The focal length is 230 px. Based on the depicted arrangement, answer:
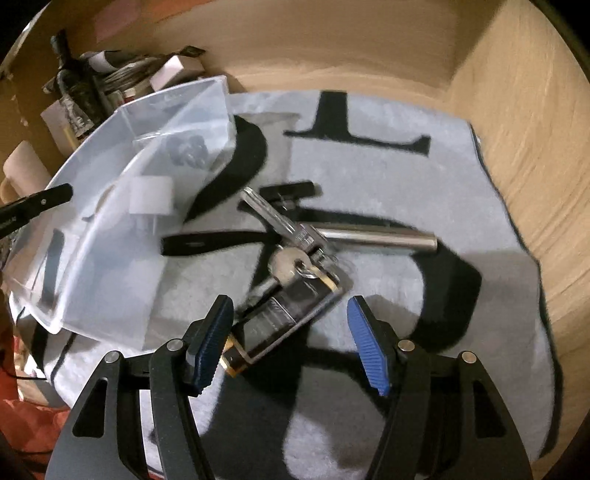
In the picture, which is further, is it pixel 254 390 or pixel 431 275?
pixel 431 275

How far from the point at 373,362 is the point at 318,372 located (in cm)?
4.3

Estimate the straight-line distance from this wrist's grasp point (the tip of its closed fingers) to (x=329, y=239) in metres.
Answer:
0.05

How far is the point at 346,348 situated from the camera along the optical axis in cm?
11.1

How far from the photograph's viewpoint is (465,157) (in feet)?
0.64

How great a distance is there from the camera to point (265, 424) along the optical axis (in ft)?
0.30

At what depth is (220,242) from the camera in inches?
6.01

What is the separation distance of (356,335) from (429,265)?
0.255ft

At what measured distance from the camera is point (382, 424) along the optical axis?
0.08m

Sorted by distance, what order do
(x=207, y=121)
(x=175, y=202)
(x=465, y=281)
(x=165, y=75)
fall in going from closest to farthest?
(x=465, y=281) → (x=175, y=202) → (x=207, y=121) → (x=165, y=75)

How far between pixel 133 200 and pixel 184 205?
0.06 metres

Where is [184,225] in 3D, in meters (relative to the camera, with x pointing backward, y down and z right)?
(-0.170, -0.016, -0.084)

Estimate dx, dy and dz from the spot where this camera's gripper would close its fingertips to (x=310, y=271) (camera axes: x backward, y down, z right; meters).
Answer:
(-0.002, -0.022, 0.011)

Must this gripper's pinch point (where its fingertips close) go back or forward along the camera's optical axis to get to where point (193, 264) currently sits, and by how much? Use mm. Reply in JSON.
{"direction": "forward", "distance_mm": 20}

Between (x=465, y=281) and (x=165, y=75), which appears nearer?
(x=465, y=281)

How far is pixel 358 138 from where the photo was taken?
0.22m

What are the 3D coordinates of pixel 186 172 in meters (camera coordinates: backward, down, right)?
(-0.167, -0.059, -0.084)

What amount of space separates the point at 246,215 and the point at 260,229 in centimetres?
1.9

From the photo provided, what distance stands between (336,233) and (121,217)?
0.13 metres

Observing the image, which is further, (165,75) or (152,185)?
(165,75)

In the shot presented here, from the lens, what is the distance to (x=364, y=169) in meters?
0.19

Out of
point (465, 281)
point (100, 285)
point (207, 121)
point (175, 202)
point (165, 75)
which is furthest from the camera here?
point (165, 75)

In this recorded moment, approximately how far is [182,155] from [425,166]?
22.5 cm

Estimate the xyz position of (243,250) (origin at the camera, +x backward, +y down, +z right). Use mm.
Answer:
(-153, 3, -31)

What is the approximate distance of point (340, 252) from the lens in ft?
0.48

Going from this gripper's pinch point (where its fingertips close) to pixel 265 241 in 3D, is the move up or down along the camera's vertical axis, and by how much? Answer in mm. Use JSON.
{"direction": "up", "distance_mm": 39}

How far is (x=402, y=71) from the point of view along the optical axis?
0.834 feet
